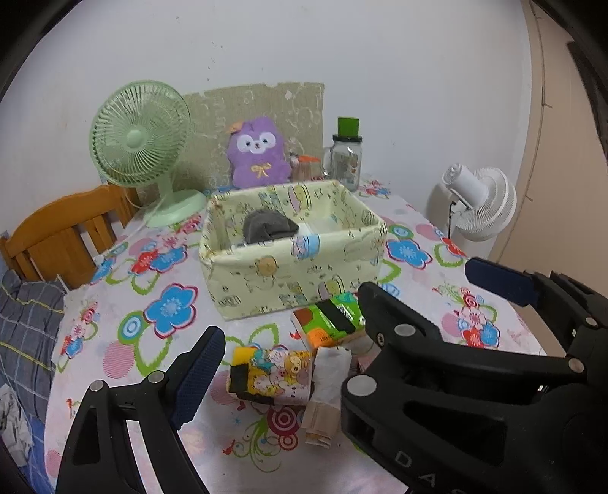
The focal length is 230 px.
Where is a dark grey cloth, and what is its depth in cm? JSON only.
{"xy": [262, 225], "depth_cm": 27.5}
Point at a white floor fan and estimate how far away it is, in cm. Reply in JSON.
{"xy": [486, 194], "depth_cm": 58.0}
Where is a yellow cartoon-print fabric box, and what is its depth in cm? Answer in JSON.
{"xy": [334, 252], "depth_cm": 23.3}
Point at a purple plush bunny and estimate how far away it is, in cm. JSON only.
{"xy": [256, 155], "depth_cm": 47.8}
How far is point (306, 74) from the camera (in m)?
0.461
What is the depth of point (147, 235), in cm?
41.9
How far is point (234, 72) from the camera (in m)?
0.416
